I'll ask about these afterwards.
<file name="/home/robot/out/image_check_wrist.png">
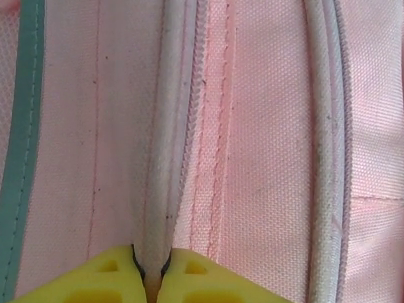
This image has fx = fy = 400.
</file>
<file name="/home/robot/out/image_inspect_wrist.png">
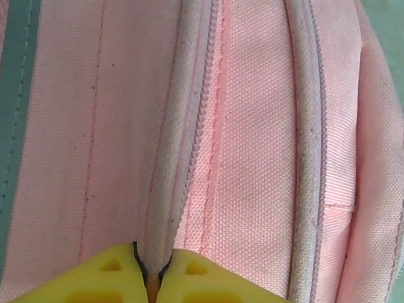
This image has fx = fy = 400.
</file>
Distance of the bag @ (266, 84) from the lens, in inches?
4.8
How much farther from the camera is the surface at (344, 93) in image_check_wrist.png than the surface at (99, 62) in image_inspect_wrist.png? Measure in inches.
1.3
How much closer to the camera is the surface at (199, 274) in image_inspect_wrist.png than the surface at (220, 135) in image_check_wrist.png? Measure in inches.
1.9
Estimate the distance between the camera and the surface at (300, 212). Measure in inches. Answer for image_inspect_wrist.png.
4.7
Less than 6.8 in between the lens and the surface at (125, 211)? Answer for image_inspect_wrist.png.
yes
